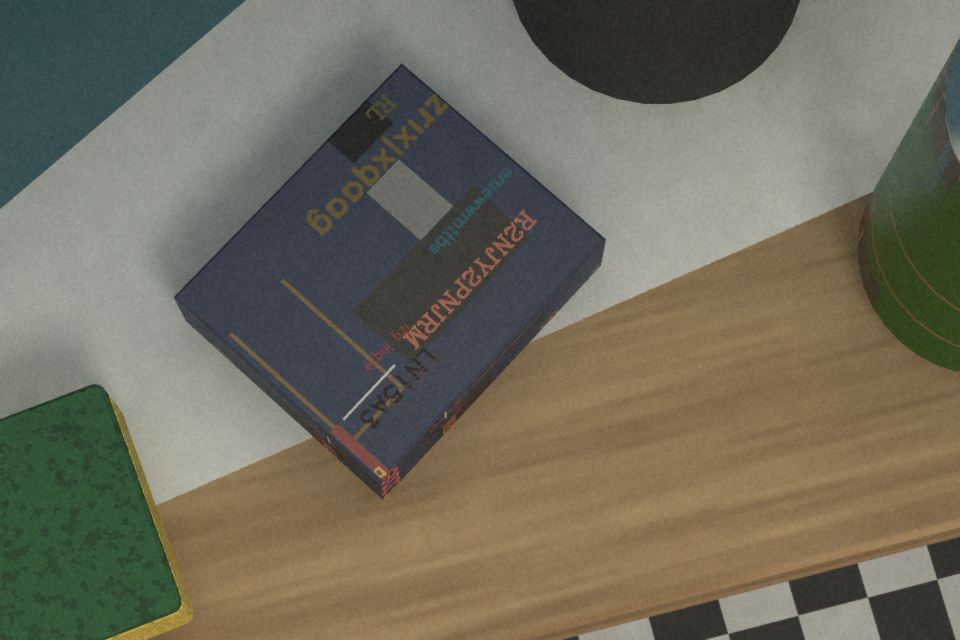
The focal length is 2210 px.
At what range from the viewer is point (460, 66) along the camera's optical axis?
1.964 feet

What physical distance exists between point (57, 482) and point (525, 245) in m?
0.13

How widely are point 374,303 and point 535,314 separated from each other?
0.04 meters

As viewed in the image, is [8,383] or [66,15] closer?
[66,15]

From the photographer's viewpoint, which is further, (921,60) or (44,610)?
(921,60)

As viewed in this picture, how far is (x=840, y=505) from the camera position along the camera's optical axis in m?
0.57

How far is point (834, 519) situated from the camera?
1.867 feet

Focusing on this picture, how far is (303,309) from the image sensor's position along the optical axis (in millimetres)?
555

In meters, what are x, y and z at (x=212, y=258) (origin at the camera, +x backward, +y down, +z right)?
(-0.559, -0.016, -0.068)

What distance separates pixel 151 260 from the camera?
58.5 cm

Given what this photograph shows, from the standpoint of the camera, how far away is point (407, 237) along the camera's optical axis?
0.56 m

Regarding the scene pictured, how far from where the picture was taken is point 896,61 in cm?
59.9

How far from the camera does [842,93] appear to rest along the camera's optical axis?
0.60 meters

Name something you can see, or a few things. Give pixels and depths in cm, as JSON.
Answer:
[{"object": "box", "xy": [391, 279], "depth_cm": 55.7}]

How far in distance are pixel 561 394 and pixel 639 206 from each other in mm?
55

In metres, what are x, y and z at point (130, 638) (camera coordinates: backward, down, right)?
(-0.548, 0.079, -0.087)

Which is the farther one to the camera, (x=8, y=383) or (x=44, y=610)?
(x=8, y=383)

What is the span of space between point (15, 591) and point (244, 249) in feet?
0.33
